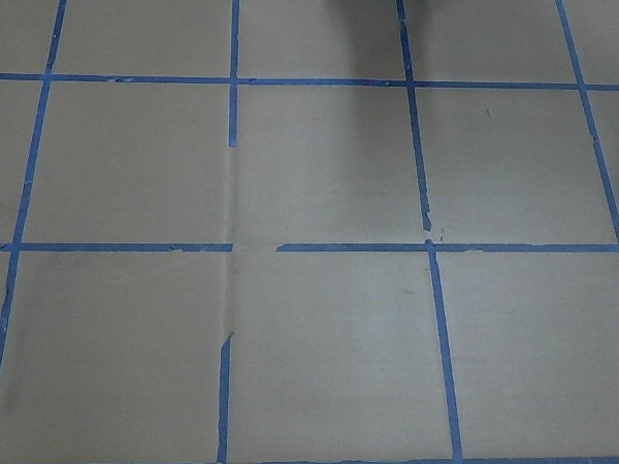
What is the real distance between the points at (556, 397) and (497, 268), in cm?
15.3
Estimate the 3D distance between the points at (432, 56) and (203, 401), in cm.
54.8
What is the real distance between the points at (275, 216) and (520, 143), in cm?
33.8
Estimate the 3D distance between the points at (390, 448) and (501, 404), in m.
0.13
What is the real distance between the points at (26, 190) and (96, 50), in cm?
22.2
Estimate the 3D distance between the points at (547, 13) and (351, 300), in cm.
53.1
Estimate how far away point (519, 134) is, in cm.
94.9
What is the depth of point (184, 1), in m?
1.03
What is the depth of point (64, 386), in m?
0.77
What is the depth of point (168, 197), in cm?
88.0
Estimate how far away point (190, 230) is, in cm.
86.1
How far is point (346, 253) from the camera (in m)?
0.86
